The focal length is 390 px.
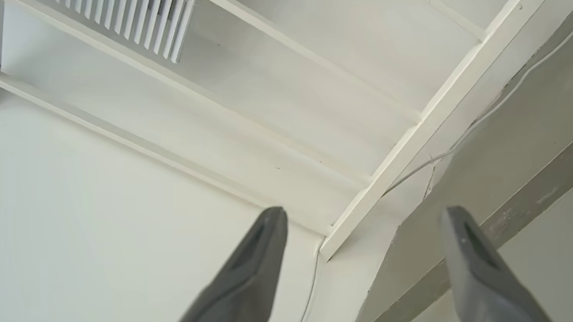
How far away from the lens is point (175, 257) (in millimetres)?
943

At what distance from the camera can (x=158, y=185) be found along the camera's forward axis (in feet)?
3.129

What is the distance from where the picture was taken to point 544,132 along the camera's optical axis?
2.116 ft

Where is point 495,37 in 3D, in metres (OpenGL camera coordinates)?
(0.363, 0.217, -0.632)

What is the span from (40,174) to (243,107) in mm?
465

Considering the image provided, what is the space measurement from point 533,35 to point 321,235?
27.59 inches

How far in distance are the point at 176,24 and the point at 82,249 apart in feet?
1.749

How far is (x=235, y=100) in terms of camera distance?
1.016m

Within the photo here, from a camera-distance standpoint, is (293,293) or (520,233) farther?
(293,293)

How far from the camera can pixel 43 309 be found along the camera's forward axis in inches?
34.48

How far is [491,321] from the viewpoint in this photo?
68 mm

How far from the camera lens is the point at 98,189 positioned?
92.9 centimetres

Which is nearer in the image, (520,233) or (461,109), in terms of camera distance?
(520,233)

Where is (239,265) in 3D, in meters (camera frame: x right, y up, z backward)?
(-0.010, -0.024, -0.089)

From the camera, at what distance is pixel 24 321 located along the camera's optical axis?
2.842 ft

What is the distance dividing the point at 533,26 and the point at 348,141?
529 millimetres

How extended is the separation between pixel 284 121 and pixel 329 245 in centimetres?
34.9

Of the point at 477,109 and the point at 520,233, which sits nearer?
the point at 520,233

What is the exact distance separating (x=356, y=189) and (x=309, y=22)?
0.444 metres

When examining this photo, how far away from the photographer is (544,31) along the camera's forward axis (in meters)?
0.793

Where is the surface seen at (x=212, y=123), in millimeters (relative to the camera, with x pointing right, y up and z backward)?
(-175, 90, -996)
